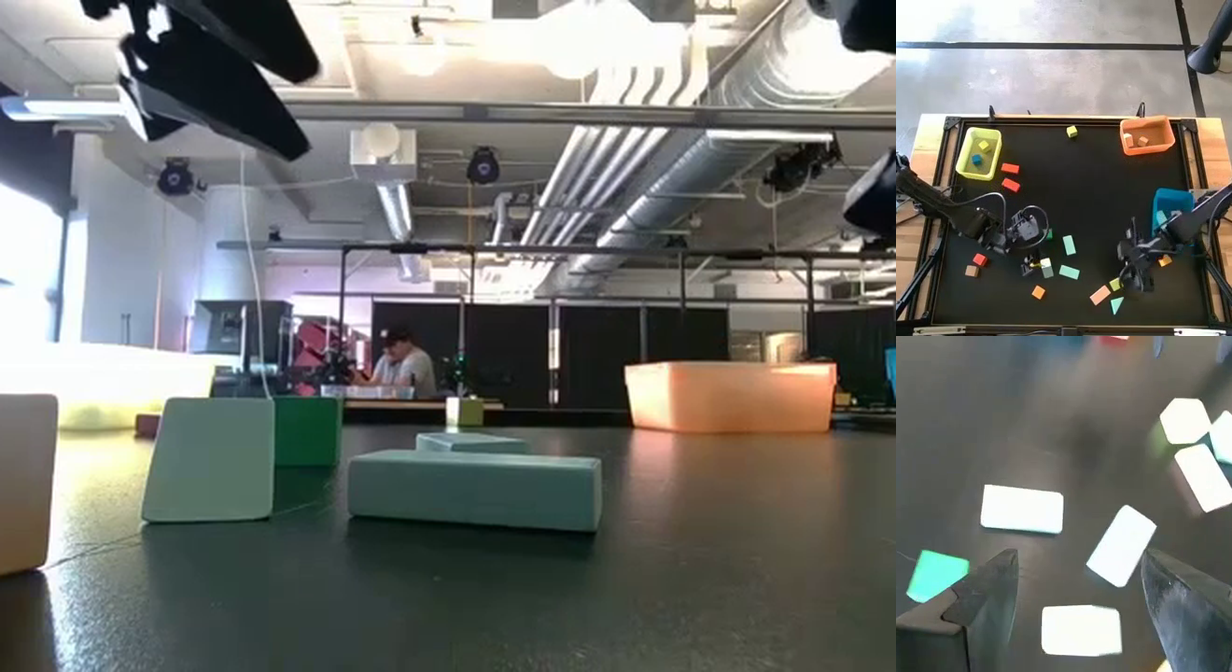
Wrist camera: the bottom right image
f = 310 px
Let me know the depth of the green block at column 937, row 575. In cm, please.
Maybe 19.4 centimetres.
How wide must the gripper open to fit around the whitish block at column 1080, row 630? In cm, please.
Best guess: 3.5 centimetres.
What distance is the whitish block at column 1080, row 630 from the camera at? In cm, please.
That's 22.4 centimetres.
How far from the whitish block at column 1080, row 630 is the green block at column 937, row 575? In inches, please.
Approximately 4.2 inches.
